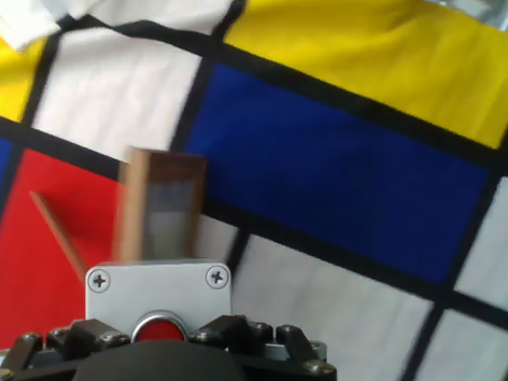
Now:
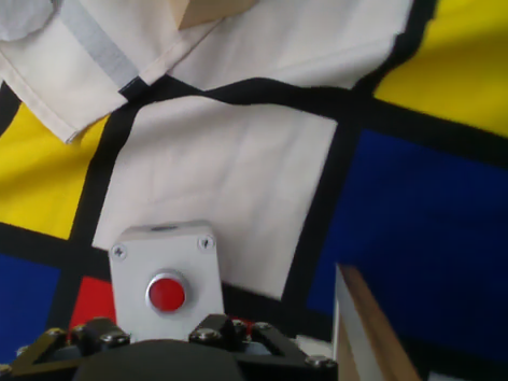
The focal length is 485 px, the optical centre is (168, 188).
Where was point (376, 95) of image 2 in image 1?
[226, 40]
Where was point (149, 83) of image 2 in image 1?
[75, 18]
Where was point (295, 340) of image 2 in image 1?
hidden
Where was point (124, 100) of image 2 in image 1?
[58, 28]
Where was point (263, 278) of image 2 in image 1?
hidden
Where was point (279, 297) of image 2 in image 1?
hidden
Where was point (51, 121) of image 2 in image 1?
[6, 38]
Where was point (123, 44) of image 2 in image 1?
out of view
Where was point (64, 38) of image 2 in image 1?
out of view
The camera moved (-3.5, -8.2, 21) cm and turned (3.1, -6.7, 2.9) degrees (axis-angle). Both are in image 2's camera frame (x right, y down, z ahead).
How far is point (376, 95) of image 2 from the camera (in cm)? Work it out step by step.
Same point in image 1: (226, 40)
Lens distortion: small
Without the rotation = (226, 40) rotated by (-3.1, 6.7, -2.9) degrees = (276, 61)
Parallax in x = 276 − 376 = -100 px
Pixels from centre = 276 − 168 = 108 px
Depth = (focal length × move right − pixels from centre × move ahead) ÷ parallax = (485 × (-3.5) − 108 × 21) ÷ (-100) = (-1697.5 − 2268) ÷ (-100) = -3965.5 ÷ (-100) = 39.7 cm
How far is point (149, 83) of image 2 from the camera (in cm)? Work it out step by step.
Same point in image 1: (75, 18)
Lens distortion: small
Without the rotation = (75, 18) rotated by (-3.1, 6.7, -2.9) degrees = (126, 53)
Parallax in y = 53 − 83 = -30 px
Pixels from centre = 53 − 188 = -135 px
Depth = (focal length × move down − pixels from centre × move ahead) ÷ parallax = (485 × (-8.2) − (-135) × 21) ÷ (-30) = (-3977 − (-2835)) ÷ (-30) = -1142 ÷ (-30) = 38.1 cm
